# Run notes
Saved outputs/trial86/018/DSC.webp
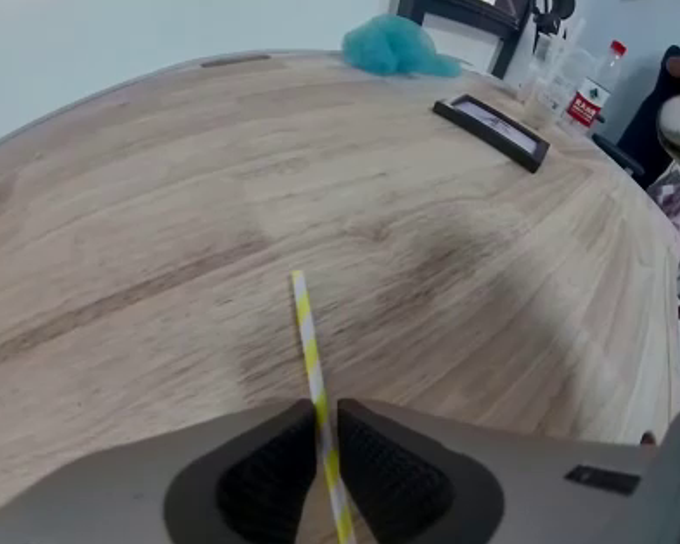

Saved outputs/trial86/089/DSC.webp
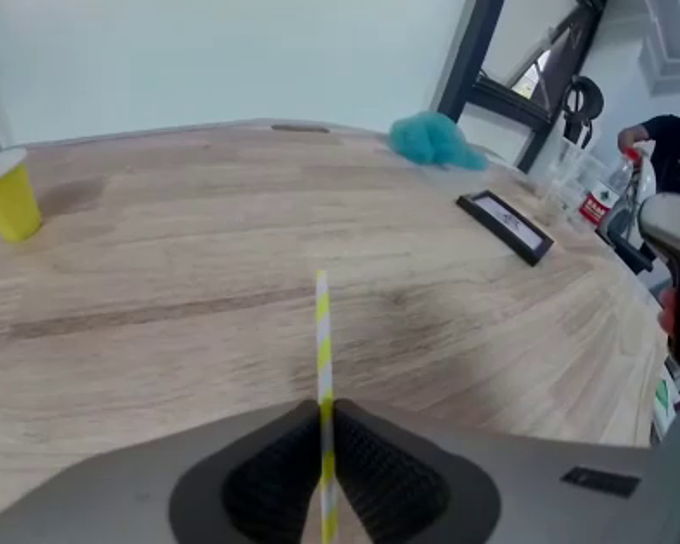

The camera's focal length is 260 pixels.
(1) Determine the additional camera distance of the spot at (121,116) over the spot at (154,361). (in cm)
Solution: 39.3
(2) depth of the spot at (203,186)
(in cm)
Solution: 26.6
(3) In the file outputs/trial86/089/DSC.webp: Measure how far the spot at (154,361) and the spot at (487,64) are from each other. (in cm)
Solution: 169.1
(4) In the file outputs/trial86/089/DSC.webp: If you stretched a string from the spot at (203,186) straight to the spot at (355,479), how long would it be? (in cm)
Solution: 30.1
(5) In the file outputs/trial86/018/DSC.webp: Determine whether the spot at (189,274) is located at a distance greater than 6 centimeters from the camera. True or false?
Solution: true
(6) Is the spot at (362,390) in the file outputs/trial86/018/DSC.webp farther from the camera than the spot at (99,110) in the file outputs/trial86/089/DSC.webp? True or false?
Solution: false
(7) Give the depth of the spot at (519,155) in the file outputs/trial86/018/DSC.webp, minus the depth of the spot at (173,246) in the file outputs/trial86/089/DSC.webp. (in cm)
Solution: 5.9
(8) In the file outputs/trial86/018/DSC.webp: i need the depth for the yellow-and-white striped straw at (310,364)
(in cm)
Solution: 11.2
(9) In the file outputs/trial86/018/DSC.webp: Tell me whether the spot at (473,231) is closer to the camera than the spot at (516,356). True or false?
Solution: false
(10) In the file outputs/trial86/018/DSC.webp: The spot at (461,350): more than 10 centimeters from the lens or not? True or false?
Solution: true
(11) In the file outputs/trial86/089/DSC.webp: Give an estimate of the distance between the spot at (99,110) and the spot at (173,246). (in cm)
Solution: 73.3
